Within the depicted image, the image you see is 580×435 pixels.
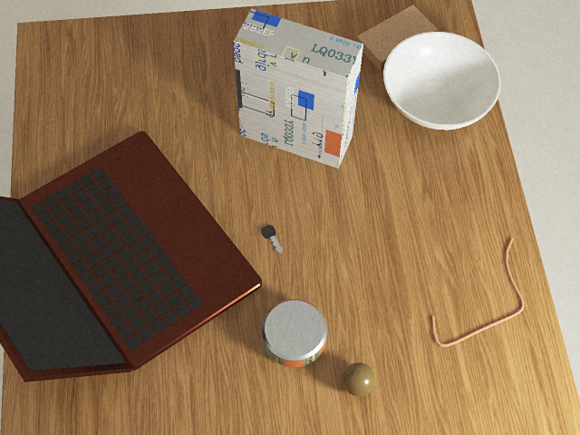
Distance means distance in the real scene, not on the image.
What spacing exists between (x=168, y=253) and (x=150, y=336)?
12.2 centimetres

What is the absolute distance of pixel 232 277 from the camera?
3.982 feet

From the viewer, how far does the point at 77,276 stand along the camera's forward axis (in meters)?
1.21

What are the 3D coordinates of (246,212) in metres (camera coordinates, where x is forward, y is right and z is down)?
(1.275, -0.062, -0.007)

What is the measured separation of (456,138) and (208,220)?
0.39m

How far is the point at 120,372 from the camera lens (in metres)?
1.14

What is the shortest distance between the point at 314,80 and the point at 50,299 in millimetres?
433

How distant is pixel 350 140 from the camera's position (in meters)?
1.33

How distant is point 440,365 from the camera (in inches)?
45.99

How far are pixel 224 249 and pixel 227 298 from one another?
0.07 meters

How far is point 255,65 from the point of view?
1174mm

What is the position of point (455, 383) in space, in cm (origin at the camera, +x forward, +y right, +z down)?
(115.6, 21.5, 21.6)

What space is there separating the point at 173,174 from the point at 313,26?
13.81 inches

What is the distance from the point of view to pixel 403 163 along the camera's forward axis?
1.32m

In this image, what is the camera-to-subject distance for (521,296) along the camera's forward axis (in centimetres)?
121.1

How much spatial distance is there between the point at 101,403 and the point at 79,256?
0.21m

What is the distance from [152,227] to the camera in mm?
1249

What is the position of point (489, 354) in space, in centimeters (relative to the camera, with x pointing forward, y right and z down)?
(117.5, 26.4, 18.1)
